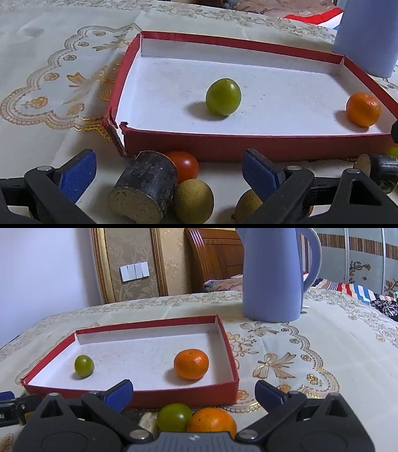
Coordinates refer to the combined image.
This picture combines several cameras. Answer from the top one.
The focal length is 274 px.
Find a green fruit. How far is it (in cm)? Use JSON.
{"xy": [223, 97], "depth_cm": 24.3}
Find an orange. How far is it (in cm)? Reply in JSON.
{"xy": [362, 109], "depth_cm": 24.6}
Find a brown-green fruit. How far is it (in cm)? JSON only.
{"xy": [194, 202], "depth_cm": 14.6}
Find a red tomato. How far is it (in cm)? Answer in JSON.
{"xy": [184, 165], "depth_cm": 17.0}
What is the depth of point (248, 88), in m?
0.308
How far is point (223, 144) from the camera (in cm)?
18.3
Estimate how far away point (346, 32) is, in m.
0.448
